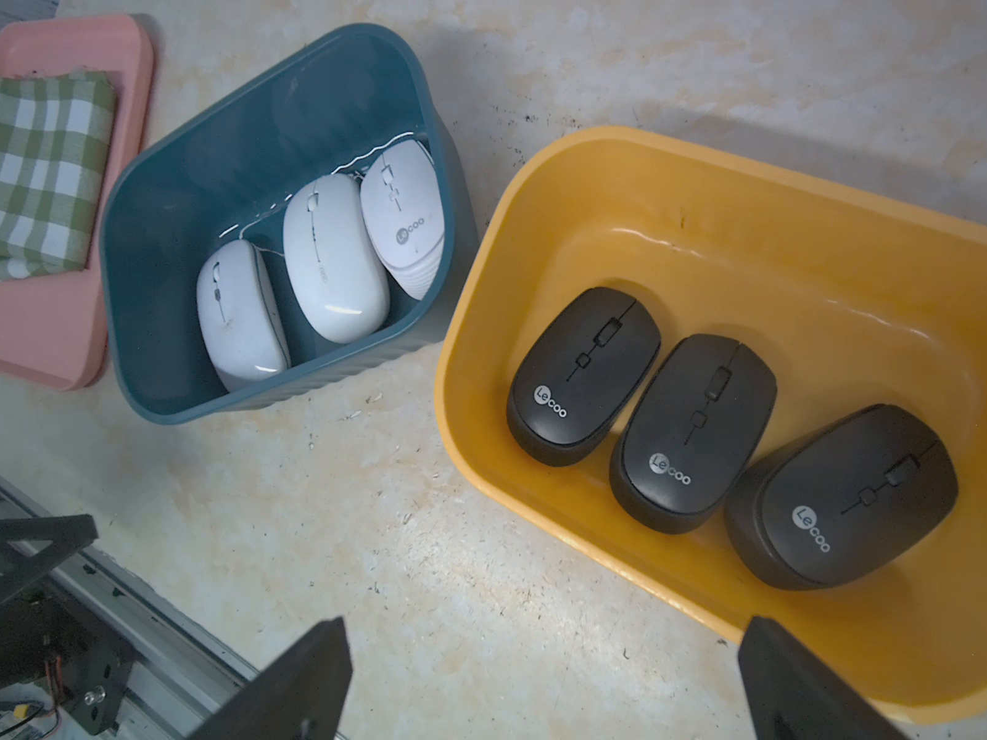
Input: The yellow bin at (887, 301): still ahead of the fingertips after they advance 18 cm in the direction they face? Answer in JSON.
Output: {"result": false}
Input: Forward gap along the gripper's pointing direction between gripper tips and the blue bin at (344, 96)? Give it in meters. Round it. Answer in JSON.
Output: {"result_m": 0.23}
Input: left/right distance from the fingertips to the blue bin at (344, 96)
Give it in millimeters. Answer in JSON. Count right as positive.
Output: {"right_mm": -123}
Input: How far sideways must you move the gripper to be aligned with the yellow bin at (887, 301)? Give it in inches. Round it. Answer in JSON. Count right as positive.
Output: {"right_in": 6}
